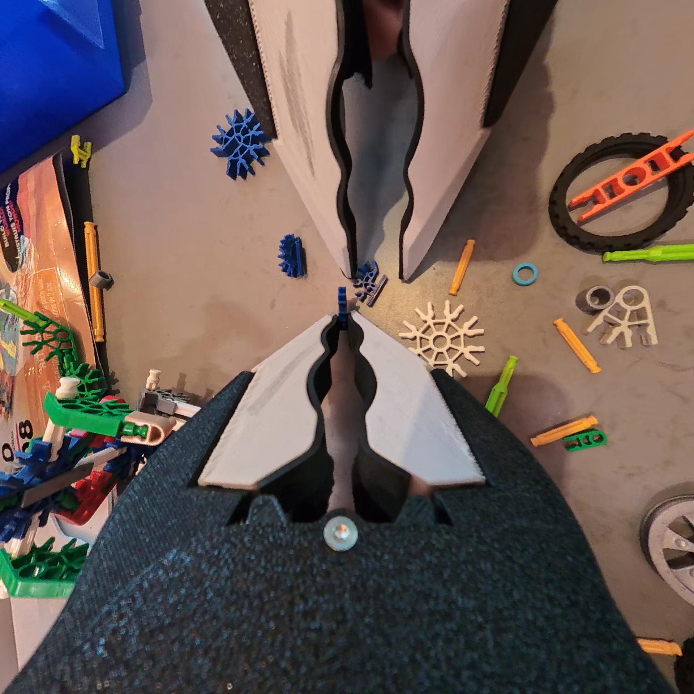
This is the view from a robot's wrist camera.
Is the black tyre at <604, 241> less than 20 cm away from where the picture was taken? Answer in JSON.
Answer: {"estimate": true}
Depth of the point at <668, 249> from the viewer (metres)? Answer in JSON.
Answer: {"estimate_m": 0.11}
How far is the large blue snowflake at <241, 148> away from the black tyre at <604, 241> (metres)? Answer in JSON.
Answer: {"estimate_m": 0.19}
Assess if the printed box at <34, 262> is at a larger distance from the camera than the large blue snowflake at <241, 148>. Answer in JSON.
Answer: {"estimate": true}
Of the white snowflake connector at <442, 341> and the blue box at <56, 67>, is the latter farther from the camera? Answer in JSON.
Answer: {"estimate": true}
